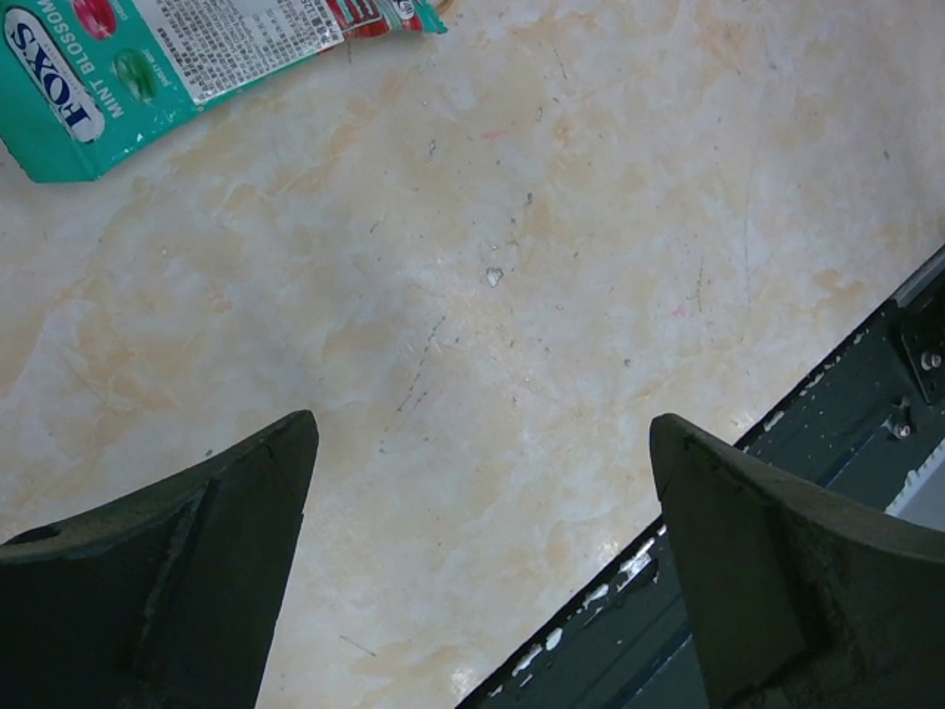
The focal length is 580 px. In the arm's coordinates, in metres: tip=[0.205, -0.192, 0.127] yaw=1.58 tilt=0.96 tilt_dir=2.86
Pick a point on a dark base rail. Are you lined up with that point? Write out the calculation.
Dark base rail: at (827, 429)
Spot straight below the gripper: (388, 406)
Gap right in the picture ≈ 0.292 m
Gap up in the picture ≈ -0.022 m
Picture right, in the arm's axes = (cos(yaw), sin(yaw)) = (cos(1.58), sin(1.58)) = (-0.009, 1.000)
Picture up, in the arm's axes = (-sin(yaw), cos(yaw)) = (-1.000, -0.009)
Move = gap right × picture right + gap up × picture up = 0.292 × (-0.009, 1.000) + (-0.022) × (-1.000, -0.009) = (0.019, 0.292) m
Target = tip + move = (0.205, -0.192) + (0.019, 0.292) = (0.224, 0.100) m
Distance to move = √(0.019² + 0.292²) = 0.293 m
Lined up (within 0.02 m)? 0.293 ≥ 0.02, so no
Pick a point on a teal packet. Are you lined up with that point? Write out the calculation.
Teal packet: at (179, 50)
Spot straight below the gripper: (388, 406)
Gap right in the picture ≈ -0.082 m
Gap up in the picture ≈ 0.125 m
Picture right, in the arm's axes = (cos(yaw), sin(yaw)) = (cos(1.58), sin(1.58)) = (-0.009, 1.000)
Picture up, in the arm's axes = (-sin(yaw), cos(yaw)) = (-1.000, -0.009)
Move = gap right × picture right + gap up × picture up = -0.082 × (-0.009, 1.000) + 0.125 × (-1.000, -0.009) = (-0.124, -0.083) m
Target = tip + move = (0.205, -0.192) + (-0.124, -0.083) = (0.081, -0.275) m
Distance to move = √((-0.124)² + (-0.083)²) = 0.149 m
Lined up (within 0.02 m)? 0.149 ≥ 0.02, so no
